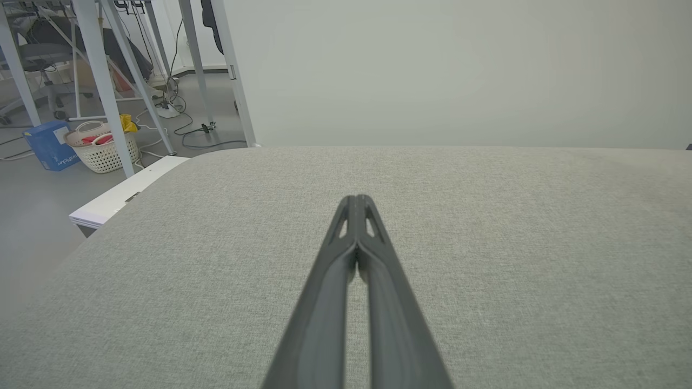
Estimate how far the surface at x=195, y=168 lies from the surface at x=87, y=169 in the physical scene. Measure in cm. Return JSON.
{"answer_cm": 133.1}
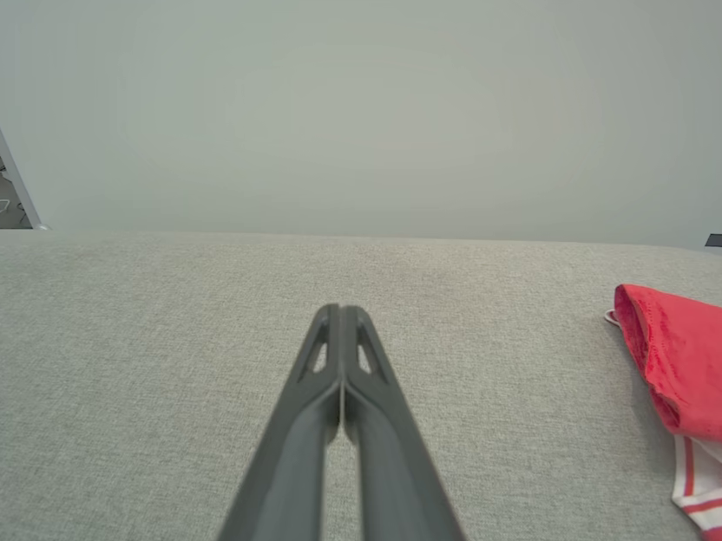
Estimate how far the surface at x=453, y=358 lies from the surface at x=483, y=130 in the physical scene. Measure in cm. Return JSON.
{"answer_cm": 40.0}
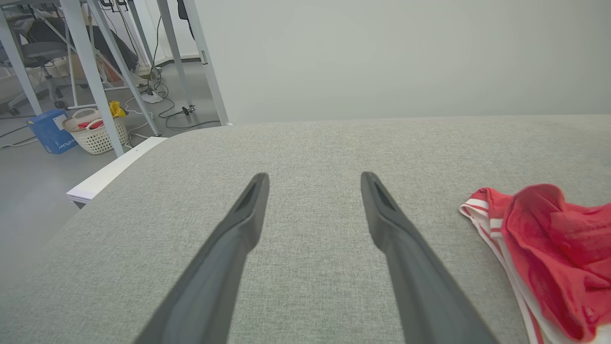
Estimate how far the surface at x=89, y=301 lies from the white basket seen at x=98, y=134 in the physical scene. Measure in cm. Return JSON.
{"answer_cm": 130.7}
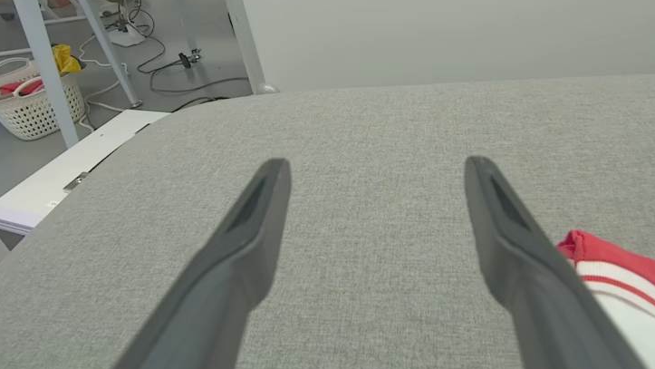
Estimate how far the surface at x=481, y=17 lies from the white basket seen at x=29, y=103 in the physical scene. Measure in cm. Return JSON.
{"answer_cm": 126.3}
